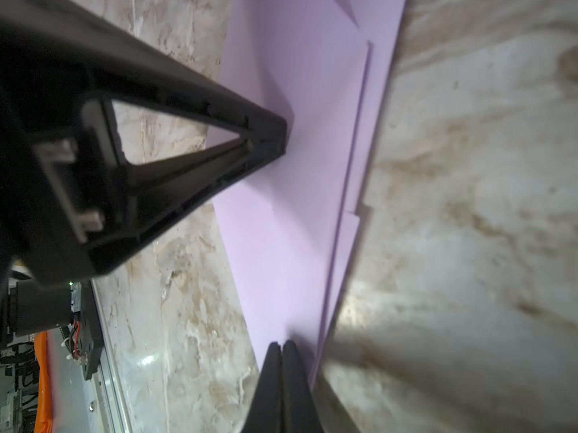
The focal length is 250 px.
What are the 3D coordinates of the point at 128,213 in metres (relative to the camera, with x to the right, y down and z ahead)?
(-0.052, -0.001, 0.078)

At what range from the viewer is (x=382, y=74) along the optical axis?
0.075 m

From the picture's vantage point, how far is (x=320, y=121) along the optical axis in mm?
90

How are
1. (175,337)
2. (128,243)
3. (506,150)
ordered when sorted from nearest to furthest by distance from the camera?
(506,150) < (128,243) < (175,337)

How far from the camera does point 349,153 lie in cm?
8.2

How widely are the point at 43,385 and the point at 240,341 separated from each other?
793 millimetres

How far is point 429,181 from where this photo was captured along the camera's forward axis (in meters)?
0.068

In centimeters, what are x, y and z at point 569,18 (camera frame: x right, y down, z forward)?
(5.8, -3.9, 5.2)

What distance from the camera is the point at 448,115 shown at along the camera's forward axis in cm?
6.5

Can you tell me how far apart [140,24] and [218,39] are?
14.5 cm

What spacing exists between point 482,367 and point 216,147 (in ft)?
0.342

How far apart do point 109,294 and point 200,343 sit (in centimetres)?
19.4

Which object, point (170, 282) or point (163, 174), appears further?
point (170, 282)

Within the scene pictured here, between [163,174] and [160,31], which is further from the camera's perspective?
[160,31]

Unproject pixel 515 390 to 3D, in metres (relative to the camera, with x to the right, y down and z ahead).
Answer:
(0.051, 0.036, 0.056)

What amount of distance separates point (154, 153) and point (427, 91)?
190 millimetres

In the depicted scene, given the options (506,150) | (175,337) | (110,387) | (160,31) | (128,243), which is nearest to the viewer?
(506,150)

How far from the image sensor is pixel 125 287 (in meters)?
0.231

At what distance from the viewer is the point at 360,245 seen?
0.081 m

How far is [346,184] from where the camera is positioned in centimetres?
8.2

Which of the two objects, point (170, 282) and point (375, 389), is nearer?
point (375, 389)

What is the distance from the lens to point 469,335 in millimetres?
62
